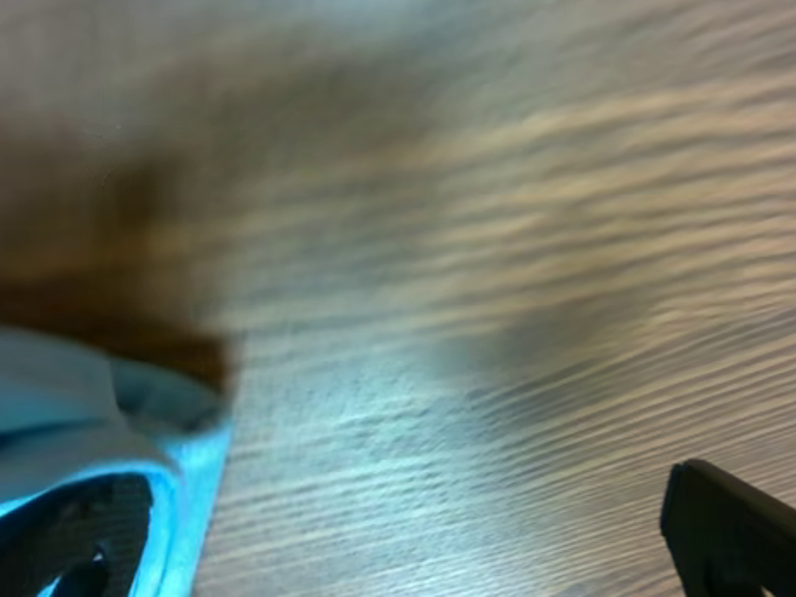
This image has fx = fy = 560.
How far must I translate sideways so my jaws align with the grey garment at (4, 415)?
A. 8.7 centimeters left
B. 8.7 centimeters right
A

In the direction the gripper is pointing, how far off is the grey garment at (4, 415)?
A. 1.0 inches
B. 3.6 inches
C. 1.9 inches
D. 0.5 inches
A

